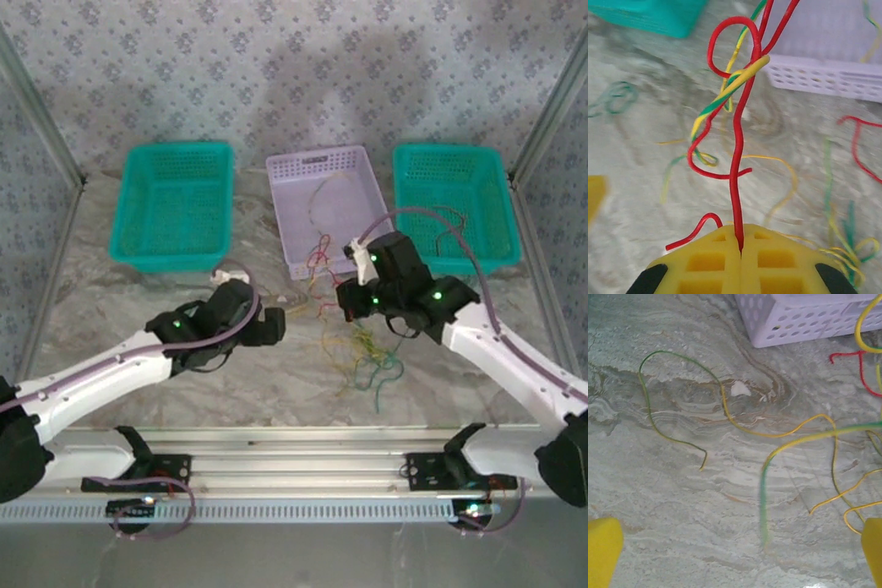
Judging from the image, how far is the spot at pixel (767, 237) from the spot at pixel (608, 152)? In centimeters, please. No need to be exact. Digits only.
36
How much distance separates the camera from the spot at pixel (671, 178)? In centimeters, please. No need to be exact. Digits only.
33
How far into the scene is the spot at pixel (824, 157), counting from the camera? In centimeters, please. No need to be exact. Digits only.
27
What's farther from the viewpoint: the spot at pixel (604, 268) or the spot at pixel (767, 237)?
spot at pixel (604, 268)
